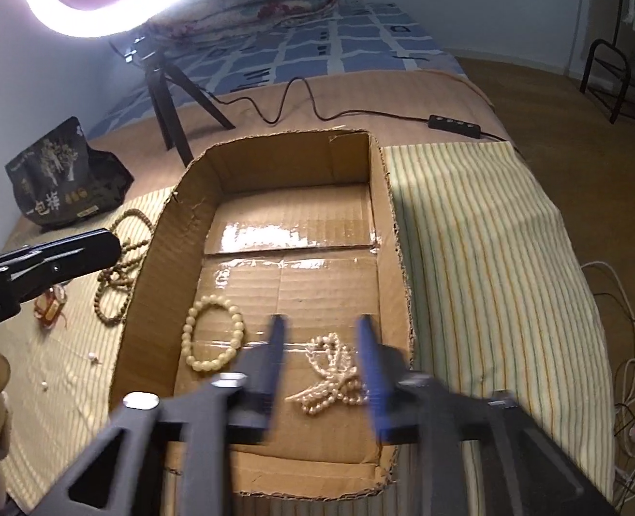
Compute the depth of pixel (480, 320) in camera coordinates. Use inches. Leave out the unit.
7.6

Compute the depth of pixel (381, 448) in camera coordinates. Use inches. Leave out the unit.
6.2

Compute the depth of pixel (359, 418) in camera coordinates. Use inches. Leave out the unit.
6.7

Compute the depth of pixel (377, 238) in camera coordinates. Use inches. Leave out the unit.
9.3

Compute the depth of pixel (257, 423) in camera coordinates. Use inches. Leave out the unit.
2.7

